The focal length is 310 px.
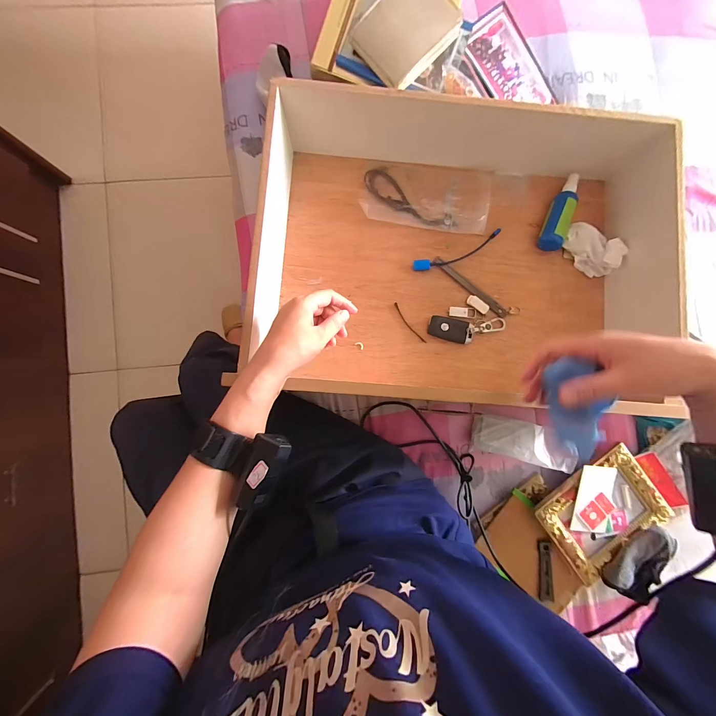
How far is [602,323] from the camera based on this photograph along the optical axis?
525mm

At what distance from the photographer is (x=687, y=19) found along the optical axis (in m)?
0.568

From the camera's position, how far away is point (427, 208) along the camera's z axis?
525mm

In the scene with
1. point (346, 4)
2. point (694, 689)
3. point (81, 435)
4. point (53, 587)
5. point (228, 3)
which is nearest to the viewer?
point (694, 689)

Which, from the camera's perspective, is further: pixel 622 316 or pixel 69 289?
pixel 69 289

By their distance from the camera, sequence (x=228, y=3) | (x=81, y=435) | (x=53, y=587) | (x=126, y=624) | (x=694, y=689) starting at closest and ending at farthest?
(x=694, y=689) < (x=126, y=624) < (x=228, y=3) < (x=53, y=587) < (x=81, y=435)

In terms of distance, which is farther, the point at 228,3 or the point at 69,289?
the point at 69,289

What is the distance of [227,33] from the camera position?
21.32 inches

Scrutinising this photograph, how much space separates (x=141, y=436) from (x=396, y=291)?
482mm

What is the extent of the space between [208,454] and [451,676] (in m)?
0.238

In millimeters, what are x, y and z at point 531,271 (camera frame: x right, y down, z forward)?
(291, -145, 521)

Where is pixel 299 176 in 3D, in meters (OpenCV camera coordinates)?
(-0.098, -0.306, 0.525)

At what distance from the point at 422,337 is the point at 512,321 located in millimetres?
150

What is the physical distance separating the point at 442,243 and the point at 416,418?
0.296 m

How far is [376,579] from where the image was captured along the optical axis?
0.240 meters

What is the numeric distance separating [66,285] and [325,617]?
112.3 cm

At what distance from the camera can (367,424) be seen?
21.18 inches

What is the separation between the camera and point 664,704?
0.531 ft

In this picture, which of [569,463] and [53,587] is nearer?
[569,463]

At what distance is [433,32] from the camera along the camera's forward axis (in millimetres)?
444

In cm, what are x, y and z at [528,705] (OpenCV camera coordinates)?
(8.3, 17.0, 15.2)

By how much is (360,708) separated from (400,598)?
64 mm

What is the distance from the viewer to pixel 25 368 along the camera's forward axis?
757 millimetres
